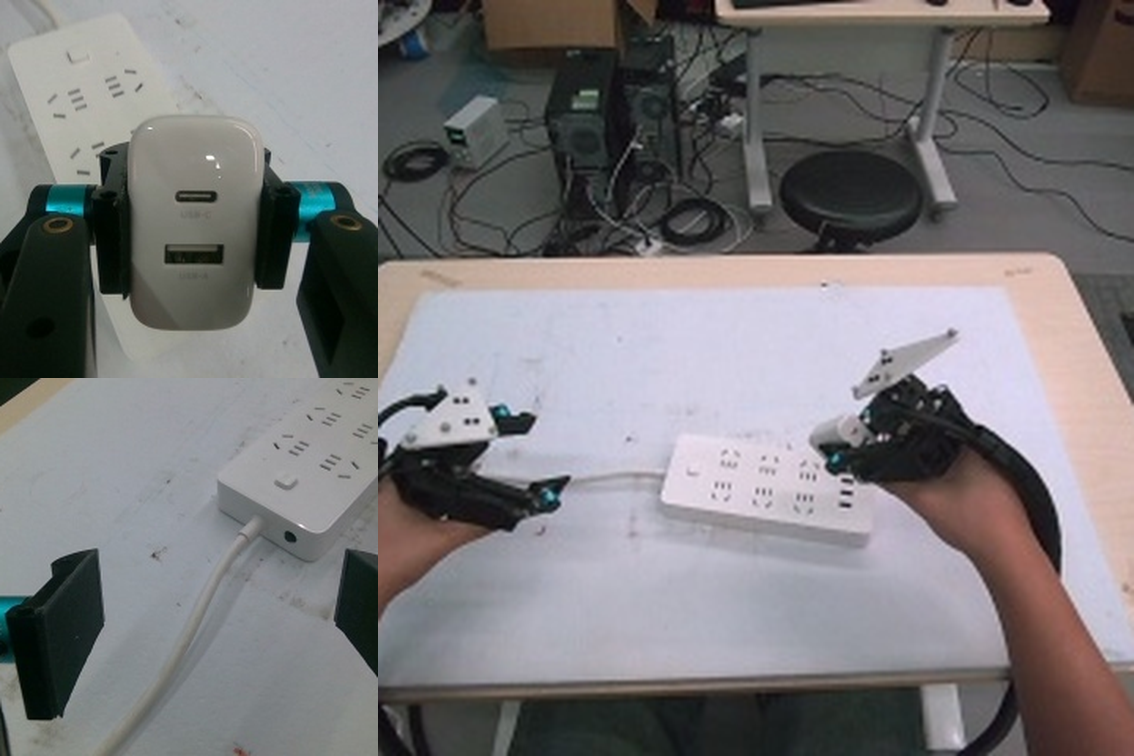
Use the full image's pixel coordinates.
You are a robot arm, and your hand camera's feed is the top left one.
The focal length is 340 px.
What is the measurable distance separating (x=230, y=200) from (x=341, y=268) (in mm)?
33

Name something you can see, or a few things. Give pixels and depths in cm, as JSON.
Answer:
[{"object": "USB charger", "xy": [194, 221], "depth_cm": 9.3}]

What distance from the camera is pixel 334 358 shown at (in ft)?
0.222

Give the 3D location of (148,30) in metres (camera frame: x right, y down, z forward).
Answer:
(-0.033, -0.129, 0.277)

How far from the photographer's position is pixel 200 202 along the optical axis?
0.302ft

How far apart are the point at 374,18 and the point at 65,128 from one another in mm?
281

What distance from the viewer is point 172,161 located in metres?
0.091

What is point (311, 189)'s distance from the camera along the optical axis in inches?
3.84

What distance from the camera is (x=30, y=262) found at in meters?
0.063

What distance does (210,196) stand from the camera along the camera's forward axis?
9.2 cm

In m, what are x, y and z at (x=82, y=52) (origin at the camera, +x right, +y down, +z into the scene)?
(-0.071, -0.091, 0.221)

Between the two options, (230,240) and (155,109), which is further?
(155,109)

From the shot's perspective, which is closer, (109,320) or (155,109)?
(109,320)

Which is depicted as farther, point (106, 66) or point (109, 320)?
point (106, 66)

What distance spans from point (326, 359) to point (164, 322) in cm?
4.4

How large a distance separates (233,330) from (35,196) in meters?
0.154

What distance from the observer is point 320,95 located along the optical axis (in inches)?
10.75

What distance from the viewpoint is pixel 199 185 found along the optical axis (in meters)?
0.092
